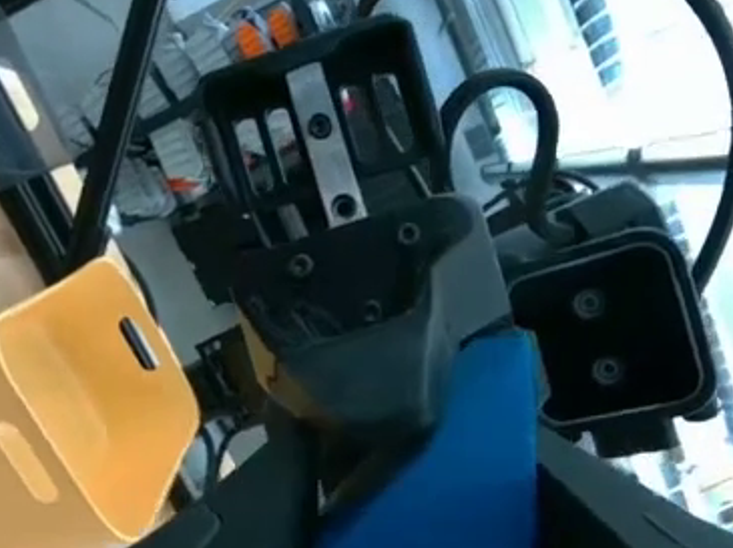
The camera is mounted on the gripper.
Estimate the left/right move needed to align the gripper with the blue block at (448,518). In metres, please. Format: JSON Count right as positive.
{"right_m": 0.004}
